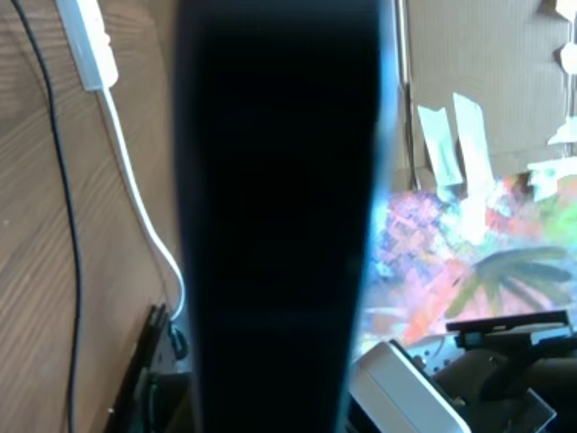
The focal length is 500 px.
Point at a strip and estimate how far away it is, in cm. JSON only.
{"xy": [435, 126], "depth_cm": 97.9}
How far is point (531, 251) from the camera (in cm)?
109.0
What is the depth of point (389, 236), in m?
1.082
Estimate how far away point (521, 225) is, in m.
1.064
